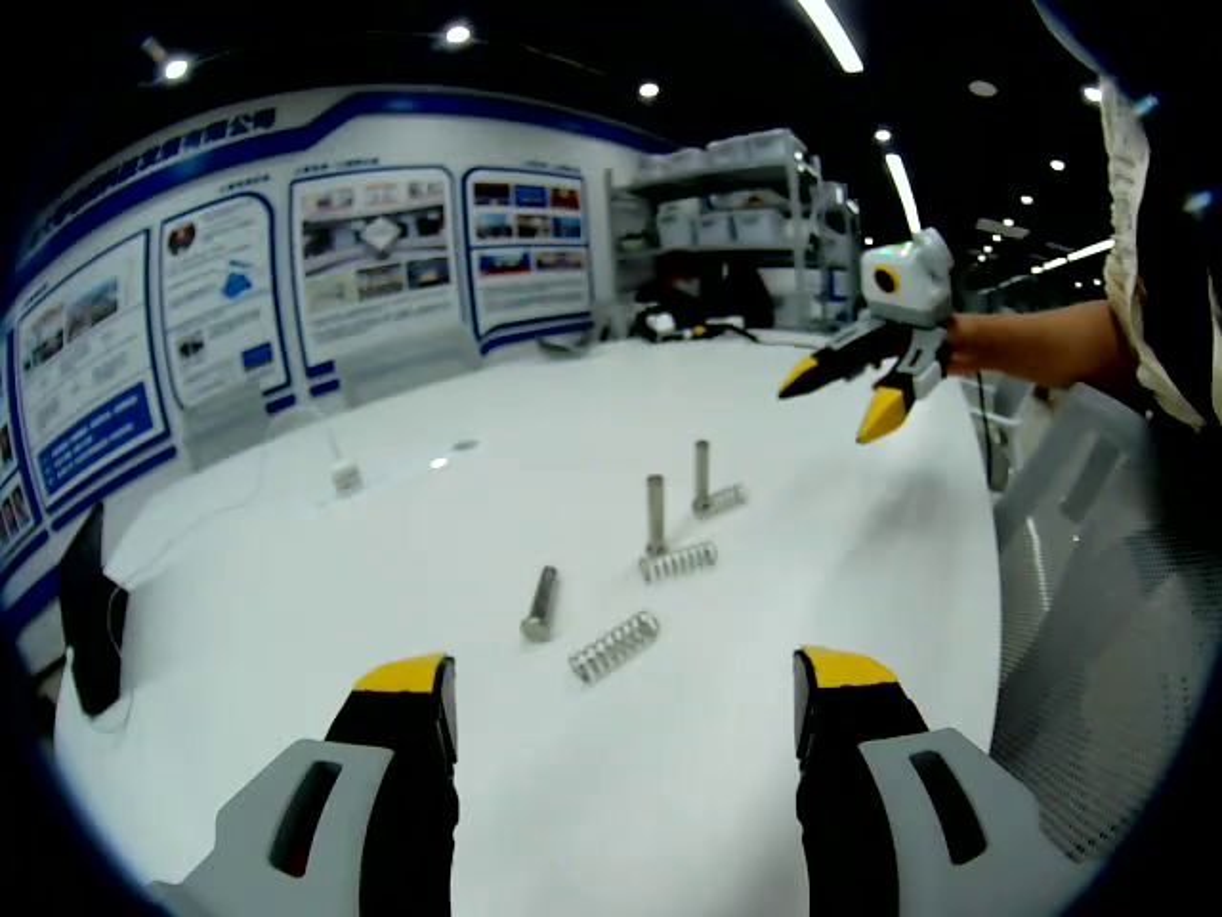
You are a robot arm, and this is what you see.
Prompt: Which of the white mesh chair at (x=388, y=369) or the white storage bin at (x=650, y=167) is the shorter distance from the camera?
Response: The white mesh chair, by the look of it.

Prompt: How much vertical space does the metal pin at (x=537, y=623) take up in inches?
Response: It stands 0.8in high.

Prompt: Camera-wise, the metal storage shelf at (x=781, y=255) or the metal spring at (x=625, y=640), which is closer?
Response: Looks like the metal spring.

